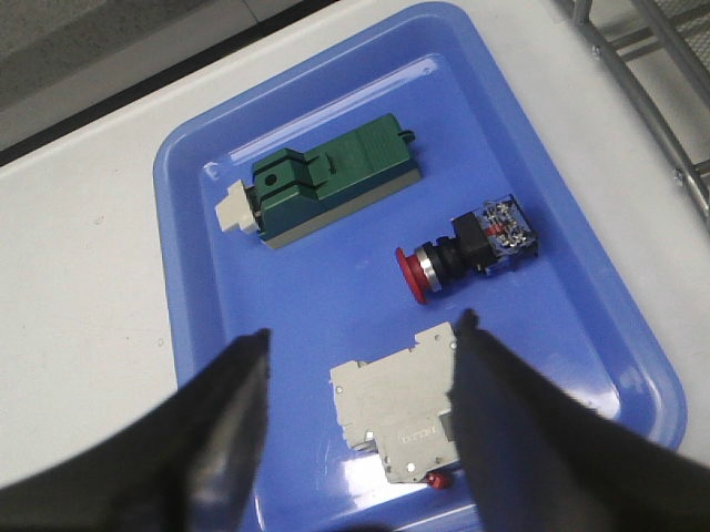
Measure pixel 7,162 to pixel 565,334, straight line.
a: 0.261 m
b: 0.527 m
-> b: 0.527 m
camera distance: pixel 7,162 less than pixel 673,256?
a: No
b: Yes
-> a: No
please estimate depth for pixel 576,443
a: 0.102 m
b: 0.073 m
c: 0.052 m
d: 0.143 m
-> b: 0.073 m
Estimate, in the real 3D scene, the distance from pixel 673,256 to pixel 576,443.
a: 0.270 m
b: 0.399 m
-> a: 0.270 m
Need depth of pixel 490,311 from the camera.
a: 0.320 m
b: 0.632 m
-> a: 0.320 m
